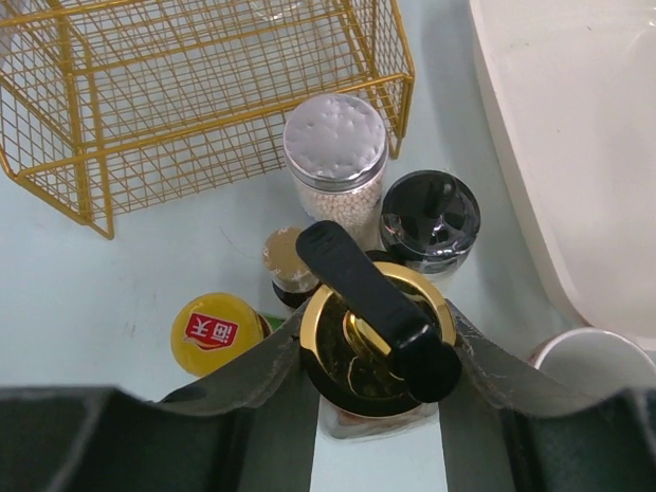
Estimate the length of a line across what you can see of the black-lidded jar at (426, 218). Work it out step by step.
Real span ≈ 6.1 cm
Edge pixels: (385, 197), (473, 243)
Apparent span = sqrt((473 - 385)^2 + (243 - 197)^2) = 99 px
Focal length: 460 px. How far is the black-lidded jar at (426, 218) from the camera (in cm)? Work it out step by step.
Distance = focal length * real span / apparent span = 460 * 6.1 / 99 = 28.3 cm
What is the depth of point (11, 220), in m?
0.38
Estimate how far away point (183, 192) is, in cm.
39.5
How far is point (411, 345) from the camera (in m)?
0.09
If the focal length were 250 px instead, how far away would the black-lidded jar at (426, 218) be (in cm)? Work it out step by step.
Distance = focal length * real span / apparent span = 250 * 6.1 / 99 = 15.4 cm
